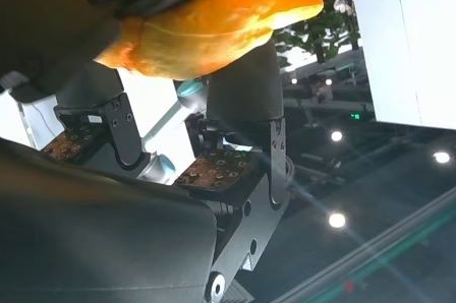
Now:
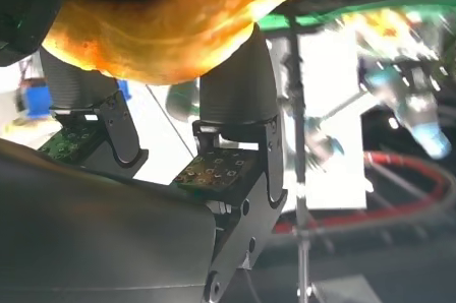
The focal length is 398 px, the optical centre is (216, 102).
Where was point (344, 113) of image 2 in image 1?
[167, 128]
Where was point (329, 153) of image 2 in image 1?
[160, 172]
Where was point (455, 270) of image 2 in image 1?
[304, 241]
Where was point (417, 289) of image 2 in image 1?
[277, 269]
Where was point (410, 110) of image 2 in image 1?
hidden
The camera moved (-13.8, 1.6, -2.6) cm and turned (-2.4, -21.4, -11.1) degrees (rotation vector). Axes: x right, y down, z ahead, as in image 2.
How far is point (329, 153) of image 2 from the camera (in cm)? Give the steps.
In image 1: (160, 172)
Lens distortion: small
Without the rotation = (160, 172) rotated by (2.4, 21.4, 11.1) degrees = (299, 158)
Shift in x = 299 - 329 = -30 px
Pixels from centre = 299 - 216 = 83 px
Depth = (focal length × move right - pixels from centre × move ahead) / shift = (398 × (-13.8) - 83 × (-2.6)) / (-30) = (-5492.4 - (-215.8)) / (-30) = -5276.6 / (-30) = 175.9 cm
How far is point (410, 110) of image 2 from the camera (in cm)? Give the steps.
In image 1: hidden, so can't triangulate
Estimated depth ≈ 119.0 cm
